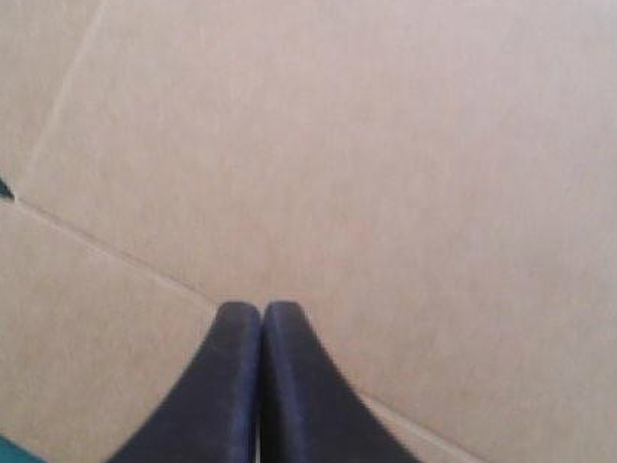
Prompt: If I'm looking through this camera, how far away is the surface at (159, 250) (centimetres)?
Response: 31.3 centimetres

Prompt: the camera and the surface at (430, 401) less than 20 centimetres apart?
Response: No

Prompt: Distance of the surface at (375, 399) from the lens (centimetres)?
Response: 29.9 centimetres

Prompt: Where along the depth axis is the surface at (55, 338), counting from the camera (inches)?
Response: 12.8 inches

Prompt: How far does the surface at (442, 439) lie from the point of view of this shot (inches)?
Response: 12.0 inches

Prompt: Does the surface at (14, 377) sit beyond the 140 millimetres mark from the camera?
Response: Yes

